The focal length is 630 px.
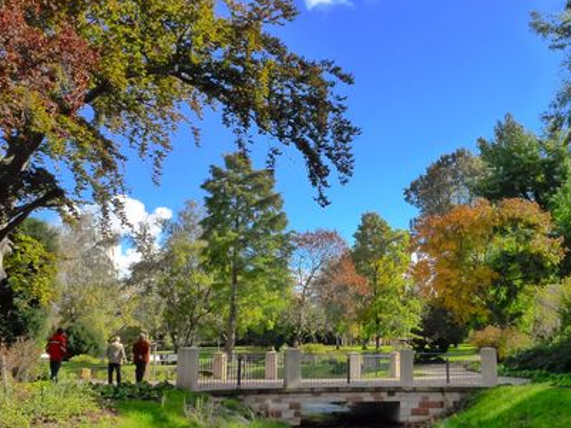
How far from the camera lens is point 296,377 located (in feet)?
68.5

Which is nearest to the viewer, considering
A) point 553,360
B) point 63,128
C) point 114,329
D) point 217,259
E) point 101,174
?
point 63,128

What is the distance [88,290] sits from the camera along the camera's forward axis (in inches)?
1514

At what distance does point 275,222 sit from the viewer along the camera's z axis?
3704 centimetres

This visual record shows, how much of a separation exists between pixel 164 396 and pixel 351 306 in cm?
2963

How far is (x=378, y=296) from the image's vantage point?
41673mm

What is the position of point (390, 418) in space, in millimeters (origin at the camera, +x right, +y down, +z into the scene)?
(3897, 7570, 23000)

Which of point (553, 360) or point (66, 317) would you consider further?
point (66, 317)

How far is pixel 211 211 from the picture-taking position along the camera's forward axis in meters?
36.9

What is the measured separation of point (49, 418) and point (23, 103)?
6.16m

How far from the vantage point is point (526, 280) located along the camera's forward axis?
98.1 feet

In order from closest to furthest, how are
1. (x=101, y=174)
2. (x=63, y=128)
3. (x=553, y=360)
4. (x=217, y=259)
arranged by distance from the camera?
(x=63, y=128) → (x=101, y=174) → (x=553, y=360) → (x=217, y=259)

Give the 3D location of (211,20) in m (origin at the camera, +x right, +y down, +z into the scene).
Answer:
(-1.46, -3.86, 12.68)

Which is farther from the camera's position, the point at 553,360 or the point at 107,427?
the point at 553,360

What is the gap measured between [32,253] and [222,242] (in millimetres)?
16539

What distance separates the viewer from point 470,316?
3132 centimetres

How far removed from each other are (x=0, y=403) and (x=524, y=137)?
39098 millimetres

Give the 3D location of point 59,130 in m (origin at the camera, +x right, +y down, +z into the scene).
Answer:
(-4.33, -1.62, 12.51)

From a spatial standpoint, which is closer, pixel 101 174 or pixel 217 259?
pixel 101 174

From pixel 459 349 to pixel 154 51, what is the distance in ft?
144

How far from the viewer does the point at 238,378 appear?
2089 cm

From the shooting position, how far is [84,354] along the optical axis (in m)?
40.5

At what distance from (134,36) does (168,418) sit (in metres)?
8.89
